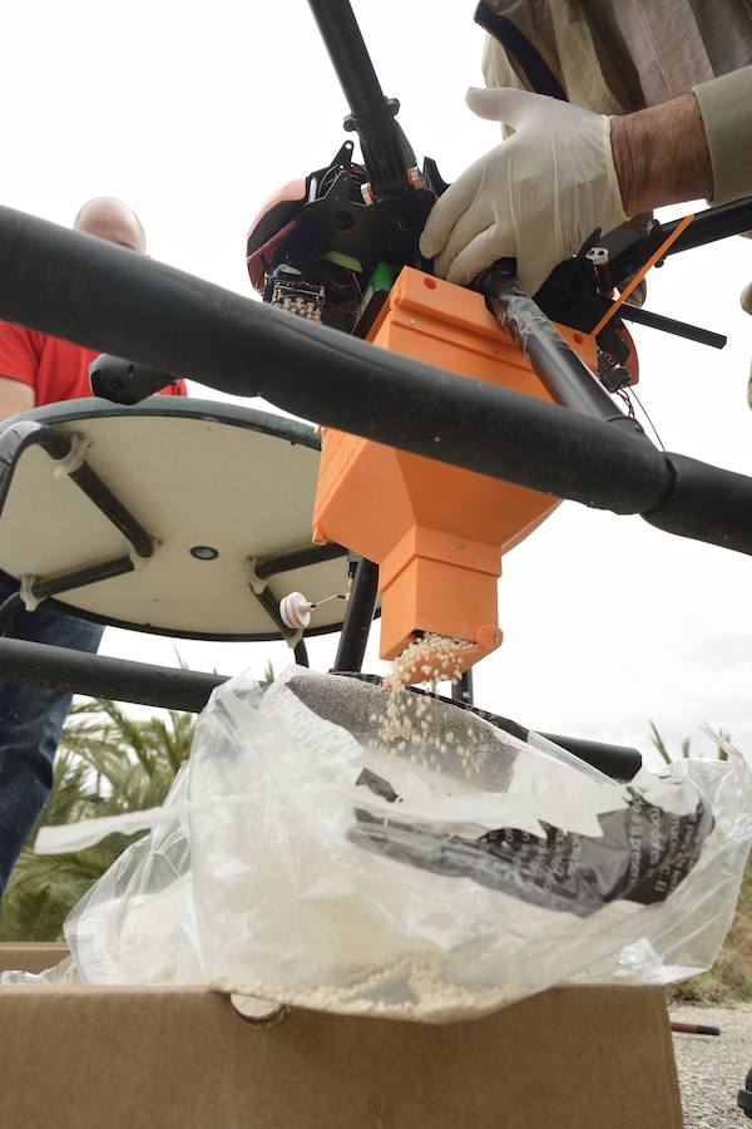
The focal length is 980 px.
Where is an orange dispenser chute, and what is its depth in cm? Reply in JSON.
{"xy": [434, 497], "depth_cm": 60.2}
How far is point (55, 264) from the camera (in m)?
0.38
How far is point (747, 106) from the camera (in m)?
0.62
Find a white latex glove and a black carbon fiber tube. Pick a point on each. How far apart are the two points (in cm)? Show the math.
White latex glove: at (528, 191), depth ≈ 67.2 cm
Black carbon fiber tube: at (549, 350), depth ≈ 54.3 cm
Offset in the image plane ≈ 13.8 cm
Depth offset = 67.2 − 54.3 = 12.9 cm
Straight-line distance = √(offset in the image plane² + depth offset²) = √(13.8² + 12.9²) = 18.9 cm
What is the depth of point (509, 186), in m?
0.68
